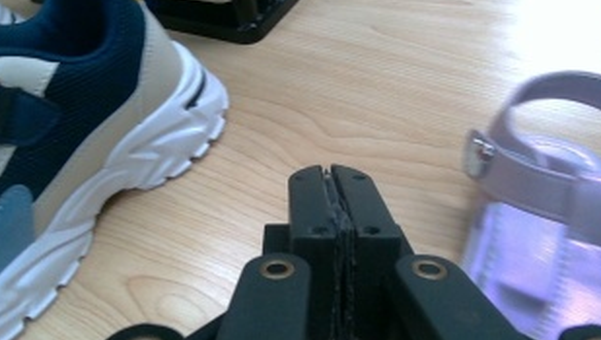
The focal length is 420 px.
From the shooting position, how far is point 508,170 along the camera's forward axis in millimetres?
142

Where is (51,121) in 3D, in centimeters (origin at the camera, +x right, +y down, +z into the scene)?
(-10.0, -1.9, 16.6)

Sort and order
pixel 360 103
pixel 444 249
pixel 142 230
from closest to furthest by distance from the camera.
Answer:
pixel 444 249 → pixel 142 230 → pixel 360 103

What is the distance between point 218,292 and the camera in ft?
0.60

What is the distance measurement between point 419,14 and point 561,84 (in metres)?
0.17

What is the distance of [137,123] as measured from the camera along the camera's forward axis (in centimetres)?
20.3

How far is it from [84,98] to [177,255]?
8.1 cm

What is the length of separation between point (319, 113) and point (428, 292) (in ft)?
0.64

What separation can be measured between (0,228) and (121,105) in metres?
0.07

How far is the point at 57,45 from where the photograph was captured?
207mm

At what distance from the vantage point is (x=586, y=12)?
28.8 centimetres

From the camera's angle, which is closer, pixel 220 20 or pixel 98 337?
pixel 98 337

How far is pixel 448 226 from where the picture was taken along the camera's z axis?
0.635ft

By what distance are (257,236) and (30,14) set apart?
1.136 feet

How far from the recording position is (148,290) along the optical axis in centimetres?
18.9

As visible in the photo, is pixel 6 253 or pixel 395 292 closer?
pixel 395 292

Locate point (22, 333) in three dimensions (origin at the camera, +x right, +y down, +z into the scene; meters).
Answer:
(-0.123, 0.072, 0.181)

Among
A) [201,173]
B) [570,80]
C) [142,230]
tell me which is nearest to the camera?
[570,80]

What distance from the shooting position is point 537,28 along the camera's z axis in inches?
11.12

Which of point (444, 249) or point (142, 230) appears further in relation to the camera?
point (142, 230)

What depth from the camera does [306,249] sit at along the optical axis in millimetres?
78

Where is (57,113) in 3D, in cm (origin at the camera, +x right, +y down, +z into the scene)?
(-9.8, -2.3, 16.7)

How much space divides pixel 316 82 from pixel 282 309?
0.739ft
